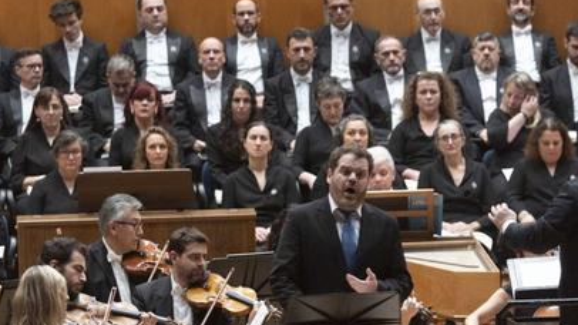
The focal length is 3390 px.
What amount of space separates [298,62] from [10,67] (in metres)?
1.91

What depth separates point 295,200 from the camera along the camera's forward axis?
1861cm

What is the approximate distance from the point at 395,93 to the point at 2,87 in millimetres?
2518

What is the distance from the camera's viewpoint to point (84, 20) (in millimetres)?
23339

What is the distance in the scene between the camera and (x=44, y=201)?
17.7m

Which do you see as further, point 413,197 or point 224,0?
point 224,0

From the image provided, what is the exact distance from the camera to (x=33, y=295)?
10574 millimetres

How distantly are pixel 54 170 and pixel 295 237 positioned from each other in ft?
25.8

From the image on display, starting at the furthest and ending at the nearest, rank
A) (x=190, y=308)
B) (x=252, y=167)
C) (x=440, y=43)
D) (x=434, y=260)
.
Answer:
(x=440, y=43)
(x=252, y=167)
(x=434, y=260)
(x=190, y=308)

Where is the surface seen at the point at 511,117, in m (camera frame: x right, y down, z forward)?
(1.33, -0.27, 20.23)

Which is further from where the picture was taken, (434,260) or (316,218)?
(434,260)

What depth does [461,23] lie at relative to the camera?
23683 millimetres

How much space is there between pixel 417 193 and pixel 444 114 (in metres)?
3.95

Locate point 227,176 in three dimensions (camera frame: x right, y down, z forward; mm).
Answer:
(-350, 76, 19180)

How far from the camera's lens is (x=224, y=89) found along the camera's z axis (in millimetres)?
20988

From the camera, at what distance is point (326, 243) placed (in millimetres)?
10621

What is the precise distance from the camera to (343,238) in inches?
421

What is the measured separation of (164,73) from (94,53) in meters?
0.51

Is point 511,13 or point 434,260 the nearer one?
point 434,260

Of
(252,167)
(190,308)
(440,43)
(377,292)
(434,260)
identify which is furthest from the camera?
(440,43)

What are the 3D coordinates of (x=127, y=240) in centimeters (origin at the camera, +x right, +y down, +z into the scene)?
(-65, 31, 1365)

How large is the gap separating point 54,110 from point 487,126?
2.62 metres

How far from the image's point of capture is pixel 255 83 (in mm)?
22066
